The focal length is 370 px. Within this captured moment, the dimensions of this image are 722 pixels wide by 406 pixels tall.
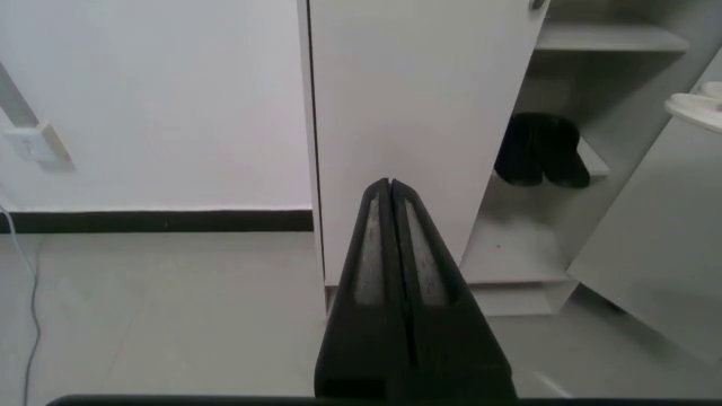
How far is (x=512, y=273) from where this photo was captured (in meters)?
0.686

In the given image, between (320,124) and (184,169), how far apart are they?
1.583ft

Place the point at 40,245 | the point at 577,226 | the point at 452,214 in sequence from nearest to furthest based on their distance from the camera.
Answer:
the point at 452,214 < the point at 577,226 < the point at 40,245

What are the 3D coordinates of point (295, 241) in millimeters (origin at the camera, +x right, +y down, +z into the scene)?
(-156, 81, 873)

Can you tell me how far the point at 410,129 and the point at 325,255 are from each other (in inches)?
9.58

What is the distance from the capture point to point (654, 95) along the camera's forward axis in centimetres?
50.1

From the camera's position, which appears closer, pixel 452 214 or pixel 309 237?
pixel 452 214

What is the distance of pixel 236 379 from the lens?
2.176 ft

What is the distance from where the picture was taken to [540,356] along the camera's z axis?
718 millimetres

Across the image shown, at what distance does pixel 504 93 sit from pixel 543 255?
1.387ft

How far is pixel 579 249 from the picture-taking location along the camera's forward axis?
0.662m

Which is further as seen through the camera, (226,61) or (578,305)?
(578,305)

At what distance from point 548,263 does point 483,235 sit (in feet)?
0.428

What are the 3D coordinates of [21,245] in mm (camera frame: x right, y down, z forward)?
(-790, 87, 848)

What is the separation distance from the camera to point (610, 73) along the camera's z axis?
58.4cm

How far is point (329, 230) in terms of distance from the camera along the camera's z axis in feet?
1.750

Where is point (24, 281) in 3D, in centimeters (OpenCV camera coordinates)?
(-72.7, 15.9, 78.6)

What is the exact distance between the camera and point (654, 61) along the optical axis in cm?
50.2

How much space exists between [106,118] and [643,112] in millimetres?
897

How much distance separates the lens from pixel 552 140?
0.611 m

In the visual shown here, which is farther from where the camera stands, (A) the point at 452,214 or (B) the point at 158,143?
(B) the point at 158,143

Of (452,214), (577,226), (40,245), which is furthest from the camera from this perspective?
(40,245)

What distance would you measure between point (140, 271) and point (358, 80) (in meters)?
0.699
